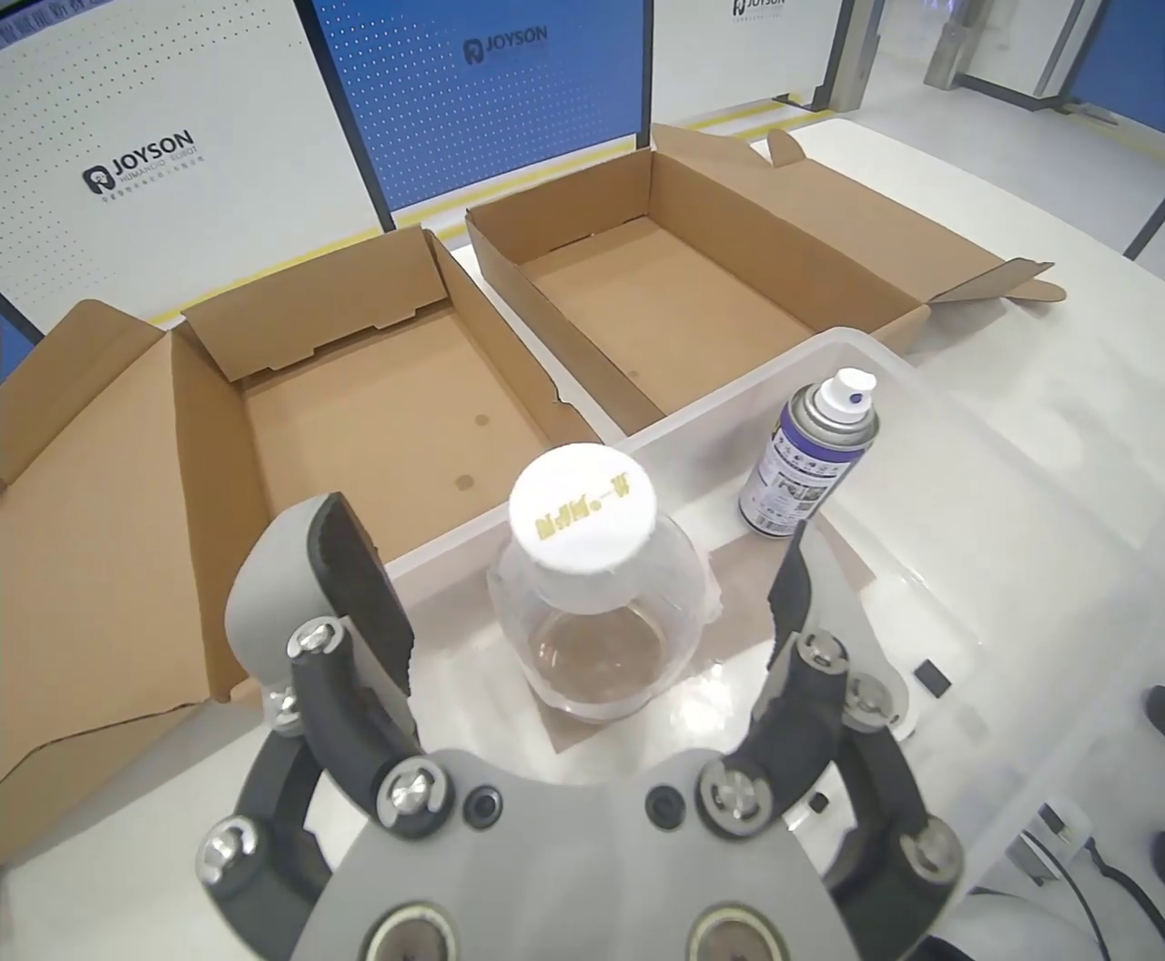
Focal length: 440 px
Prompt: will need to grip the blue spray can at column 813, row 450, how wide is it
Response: 1.6 in

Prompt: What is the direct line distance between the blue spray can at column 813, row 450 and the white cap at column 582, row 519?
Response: 6.5 in

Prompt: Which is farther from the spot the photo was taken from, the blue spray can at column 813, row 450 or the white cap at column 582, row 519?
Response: The blue spray can

